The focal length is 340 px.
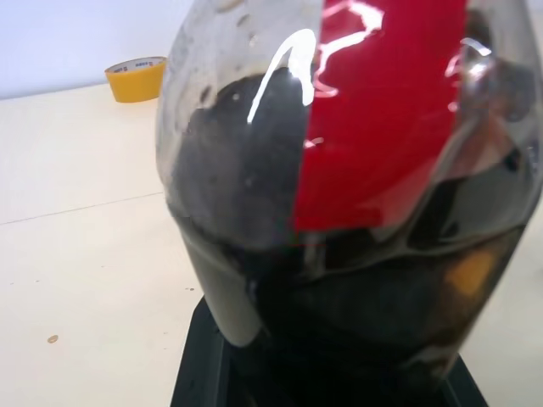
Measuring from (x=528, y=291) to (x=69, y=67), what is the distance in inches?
24.26

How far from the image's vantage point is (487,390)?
0.402ft

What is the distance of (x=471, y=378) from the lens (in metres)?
0.063

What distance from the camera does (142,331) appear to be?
0.156m

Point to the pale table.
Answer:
(85,253)

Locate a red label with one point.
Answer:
(382, 110)

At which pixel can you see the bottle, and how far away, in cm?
(339, 196), 11.4 cm

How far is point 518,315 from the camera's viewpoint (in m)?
0.145

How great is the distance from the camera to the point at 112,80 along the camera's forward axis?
1.373 ft

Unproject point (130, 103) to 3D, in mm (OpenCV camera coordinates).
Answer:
(-180, -134, 428)

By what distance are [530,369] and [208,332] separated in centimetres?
13.2

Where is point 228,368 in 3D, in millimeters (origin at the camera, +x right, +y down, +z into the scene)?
(-7, 27, 57)

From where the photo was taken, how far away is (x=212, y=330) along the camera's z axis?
0.066m

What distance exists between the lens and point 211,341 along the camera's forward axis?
0.064m

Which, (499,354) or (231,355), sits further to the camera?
(499,354)

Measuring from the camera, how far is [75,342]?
0.508 feet

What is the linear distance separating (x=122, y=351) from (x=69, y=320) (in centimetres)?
3.8

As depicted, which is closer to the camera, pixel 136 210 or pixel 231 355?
pixel 231 355

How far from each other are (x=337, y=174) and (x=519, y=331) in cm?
10.5

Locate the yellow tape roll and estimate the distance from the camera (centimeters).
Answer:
(136, 78), 41.6 centimeters
